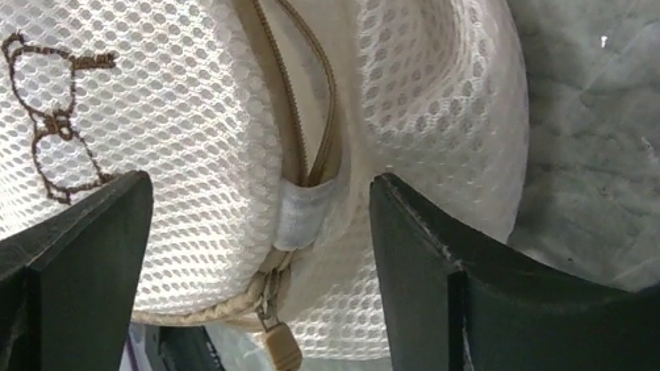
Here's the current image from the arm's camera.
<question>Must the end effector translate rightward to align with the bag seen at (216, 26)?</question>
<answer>no</answer>
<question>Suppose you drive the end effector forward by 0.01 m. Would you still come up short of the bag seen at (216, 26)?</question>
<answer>yes</answer>
